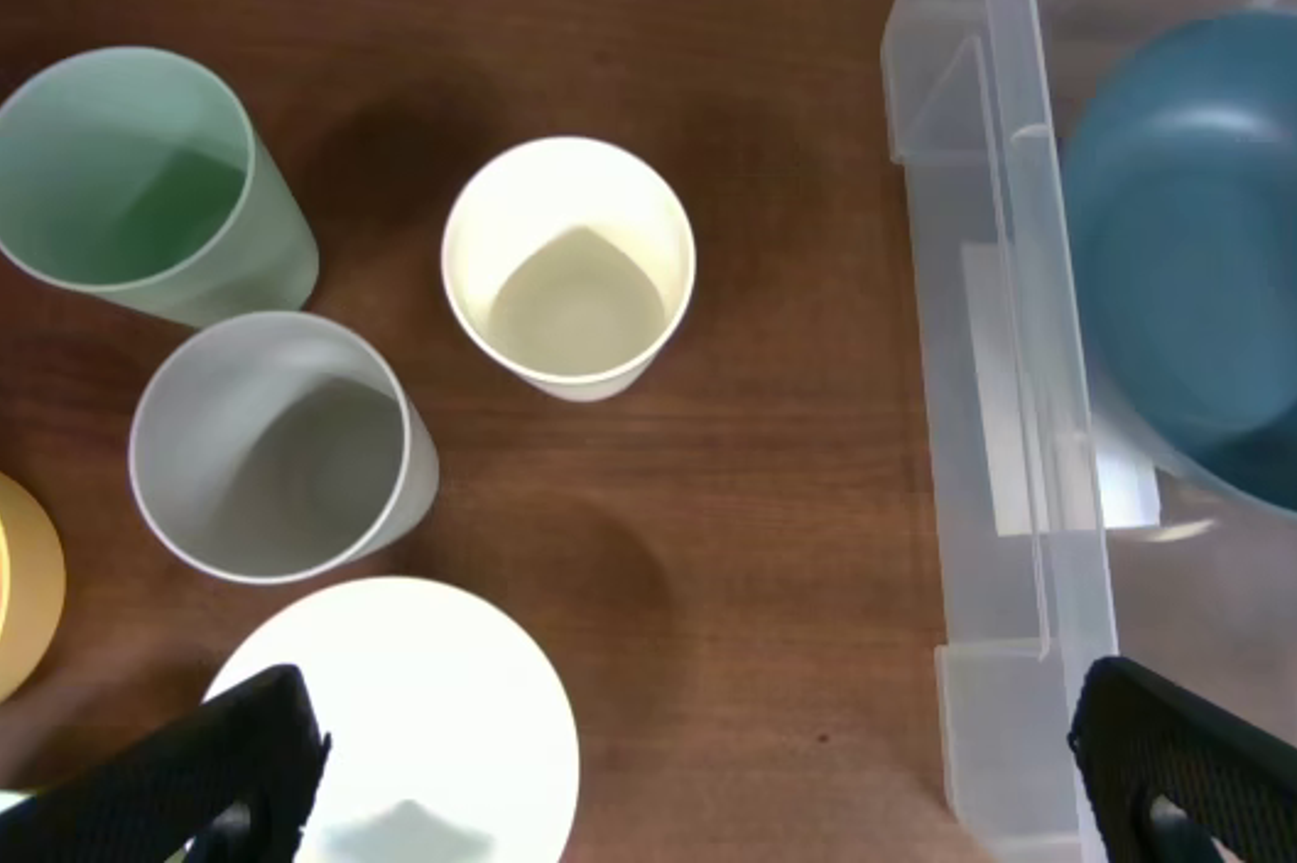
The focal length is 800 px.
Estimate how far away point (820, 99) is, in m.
0.350
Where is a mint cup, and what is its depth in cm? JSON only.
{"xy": [140, 212], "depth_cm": 28.7}
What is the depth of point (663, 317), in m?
0.298
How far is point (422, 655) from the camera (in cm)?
28.1
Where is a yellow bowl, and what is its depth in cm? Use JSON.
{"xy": [13, 609], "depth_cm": 24.5}
